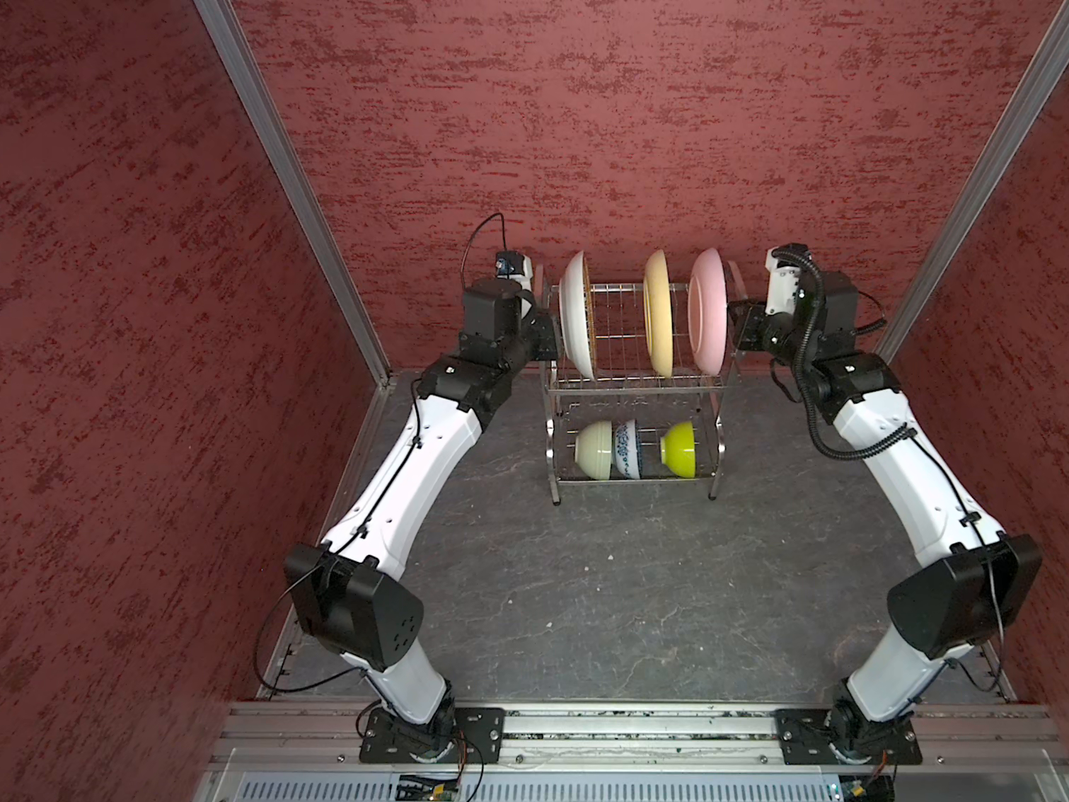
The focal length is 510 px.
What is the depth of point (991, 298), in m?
0.896
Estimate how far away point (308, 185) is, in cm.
91.5
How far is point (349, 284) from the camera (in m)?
1.062
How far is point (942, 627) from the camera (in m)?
0.464
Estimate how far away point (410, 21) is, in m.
0.725
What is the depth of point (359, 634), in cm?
45.0
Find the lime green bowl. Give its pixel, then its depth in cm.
(678, 445), 93.5 cm
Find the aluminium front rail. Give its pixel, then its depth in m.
(580, 759), 0.745 m
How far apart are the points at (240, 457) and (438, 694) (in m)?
0.475
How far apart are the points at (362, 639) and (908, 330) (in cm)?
118.7
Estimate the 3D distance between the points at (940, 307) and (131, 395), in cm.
132.2
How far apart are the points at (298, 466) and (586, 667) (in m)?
0.631
